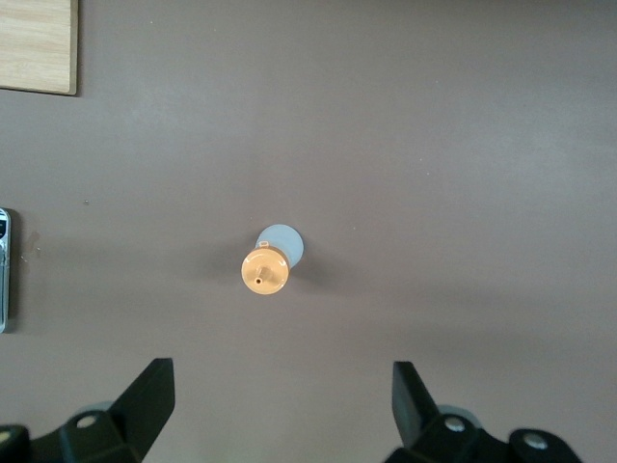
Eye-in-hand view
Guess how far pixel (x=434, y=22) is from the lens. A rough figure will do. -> 0.52 m
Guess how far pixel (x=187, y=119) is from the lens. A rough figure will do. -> 0.55 m
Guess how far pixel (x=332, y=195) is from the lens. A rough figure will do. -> 0.56 m
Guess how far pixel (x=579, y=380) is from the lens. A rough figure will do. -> 0.59 m
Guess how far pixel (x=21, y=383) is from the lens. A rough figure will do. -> 0.62 m
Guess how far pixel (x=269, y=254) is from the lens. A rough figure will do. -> 0.41 m
